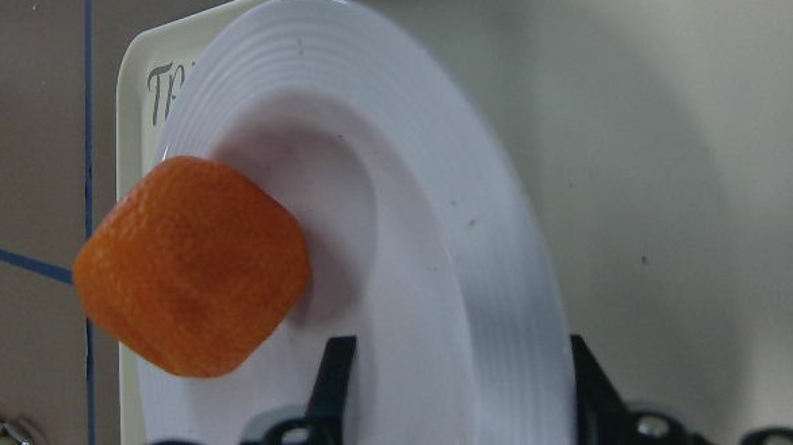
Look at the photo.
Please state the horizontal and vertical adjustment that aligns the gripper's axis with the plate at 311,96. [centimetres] Move the gripper 4 cm to the left and 7 cm up.
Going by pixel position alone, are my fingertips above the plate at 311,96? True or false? False.
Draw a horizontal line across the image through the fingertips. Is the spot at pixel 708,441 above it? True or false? False.
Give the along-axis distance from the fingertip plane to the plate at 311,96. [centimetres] Looks like 2 cm.
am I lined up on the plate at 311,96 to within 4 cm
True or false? false
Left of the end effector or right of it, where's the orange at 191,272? Left, as far as I can tell.
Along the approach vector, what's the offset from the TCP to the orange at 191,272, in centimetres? About 3 cm, forward only.
